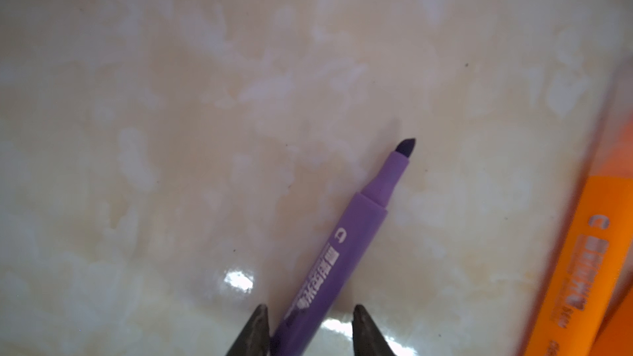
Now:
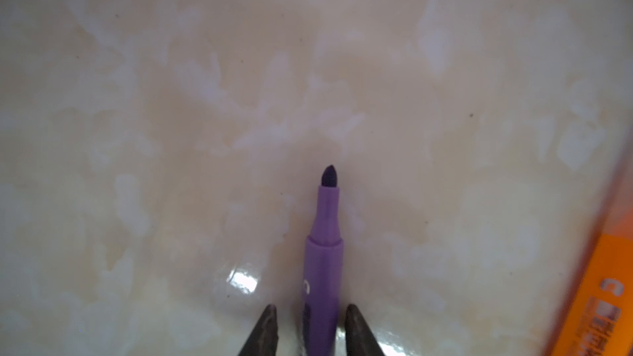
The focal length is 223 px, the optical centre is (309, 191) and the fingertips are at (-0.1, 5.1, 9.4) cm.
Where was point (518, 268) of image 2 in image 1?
[512, 213]
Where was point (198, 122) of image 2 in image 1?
[203, 74]
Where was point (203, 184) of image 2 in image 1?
[209, 137]
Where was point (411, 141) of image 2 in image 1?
[410, 91]
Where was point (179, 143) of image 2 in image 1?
[184, 96]
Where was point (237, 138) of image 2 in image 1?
[242, 89]
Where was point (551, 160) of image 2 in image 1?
[540, 107]
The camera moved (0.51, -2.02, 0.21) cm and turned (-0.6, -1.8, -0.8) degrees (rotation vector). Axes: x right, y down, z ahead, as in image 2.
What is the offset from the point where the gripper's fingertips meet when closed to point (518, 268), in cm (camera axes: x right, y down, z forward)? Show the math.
Same point in image 1: (512, 213)
Lens distortion: small
With the camera's turn undone = (512, 213) rotated by (0.6, 1.8, 0.8) degrees = (525, 214)
Disparity in y = 214 - 268 = -54 px
Pixels from centre = 214 - 191 = 23 px
Depth = (focal length * move down - pixels from centre * move ahead) / disparity = (223 * (-2.02) - 23 * 0.21) / (-54) = (-450.46 - 4.83) / (-54) = -455.29 / (-54) = 8.4 cm
Right of the camera ≈ 8.0 cm
Down from the camera ≈ 2.7 cm
Offset = (right, down, depth) - fingertips = (8.0, 2.7, 8.4) - (-0.1, 5.1, 9.4) = (8.1, -2.4, -1.0) cm
Is that point where the fingertips would close? no
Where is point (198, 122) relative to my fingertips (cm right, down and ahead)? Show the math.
Same point in image 1: (203, 74)
Lens distortion: small
With the camera's turn undone = (203, 74) rotated by (0.6, 1.8, 0.8) degrees = (213, 71)
Disparity in y = 71 - 122 = -51 px
Pixels from centre = 71 - 191 = -120 px
Depth = (focal length * move down - pixels from centre * move ahead) / disparity = (223 * (-2.02) - (-120) * 0.21) / (-51) = (-450.46 - (-25.2)) / (-51) = -425.26 / (-51) = 8.3 cm
Right of the camera ≈ -4.1 cm
Down from the camera ≈ -2.4 cm
Offset = (right, down, depth) - fingertips = (-4.1, -2.4, 8.3) - (-0.1, 5.1, 9.4) = (-4.0, -7.5, -1.1) cm
Is that point where the fingertips would close? no
